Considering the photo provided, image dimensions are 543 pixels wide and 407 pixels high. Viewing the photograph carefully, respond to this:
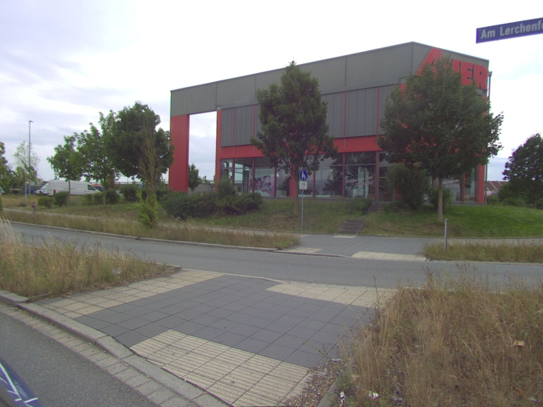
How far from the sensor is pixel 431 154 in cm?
1552

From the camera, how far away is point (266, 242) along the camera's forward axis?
1221cm

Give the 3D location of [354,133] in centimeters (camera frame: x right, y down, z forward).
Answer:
(611, -506, 2498)

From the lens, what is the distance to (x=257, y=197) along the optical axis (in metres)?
22.9

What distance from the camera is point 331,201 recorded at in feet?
72.5

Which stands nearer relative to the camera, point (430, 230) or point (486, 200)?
point (430, 230)

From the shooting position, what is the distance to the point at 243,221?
20565 mm

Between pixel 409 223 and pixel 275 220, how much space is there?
7.33 metres

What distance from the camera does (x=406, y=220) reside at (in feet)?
58.4

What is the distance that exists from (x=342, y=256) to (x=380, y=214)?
10111 mm

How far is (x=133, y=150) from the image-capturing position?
79.5 feet

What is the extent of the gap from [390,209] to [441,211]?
413 centimetres

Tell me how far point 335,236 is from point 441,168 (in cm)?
643

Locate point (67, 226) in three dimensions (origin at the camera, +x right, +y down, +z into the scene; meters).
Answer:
(-10.40, 1.16, 17.26)

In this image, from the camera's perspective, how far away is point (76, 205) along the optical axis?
35664 mm

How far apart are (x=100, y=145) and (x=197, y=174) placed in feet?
94.3

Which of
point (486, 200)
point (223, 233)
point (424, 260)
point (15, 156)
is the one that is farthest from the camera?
point (15, 156)

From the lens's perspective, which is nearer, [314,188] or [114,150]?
[114,150]

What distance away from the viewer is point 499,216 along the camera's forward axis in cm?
1886

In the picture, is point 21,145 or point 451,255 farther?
point 21,145

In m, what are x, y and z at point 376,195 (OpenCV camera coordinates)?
(7.49, -0.57, 24.17)

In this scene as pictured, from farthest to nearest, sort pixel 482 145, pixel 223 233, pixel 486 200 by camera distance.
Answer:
1. pixel 486 200
2. pixel 482 145
3. pixel 223 233

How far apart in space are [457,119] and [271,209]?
38.8 feet
